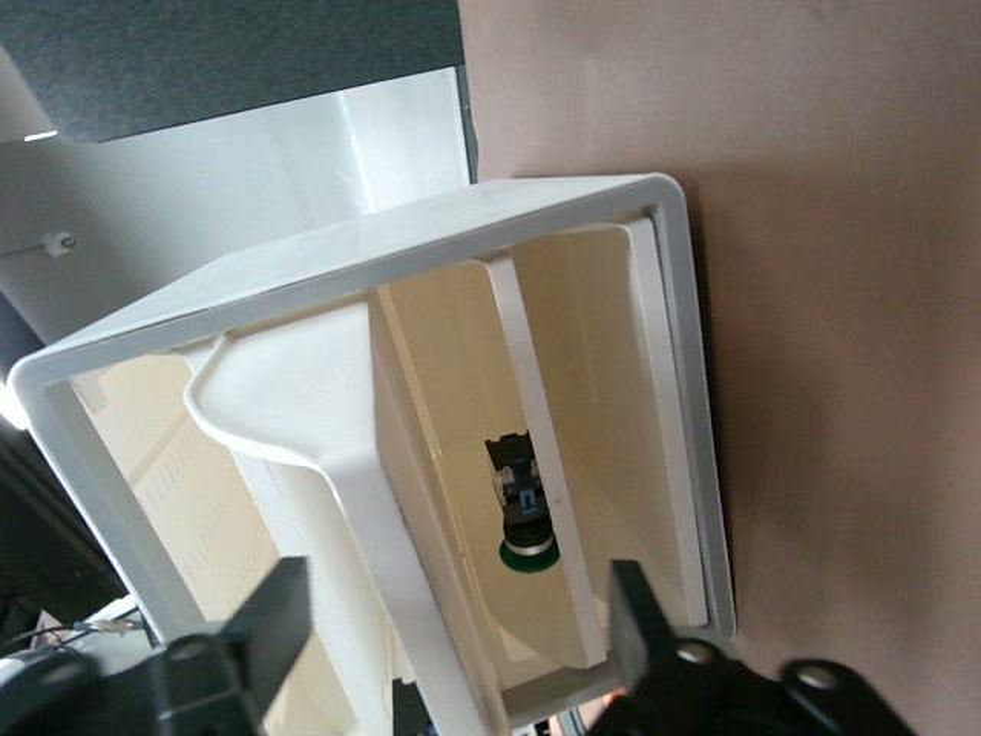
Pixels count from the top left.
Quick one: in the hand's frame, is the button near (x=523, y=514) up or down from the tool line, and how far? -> 3.1 cm down
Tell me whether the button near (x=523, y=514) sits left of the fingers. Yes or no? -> no
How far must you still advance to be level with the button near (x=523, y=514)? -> 16.7 cm
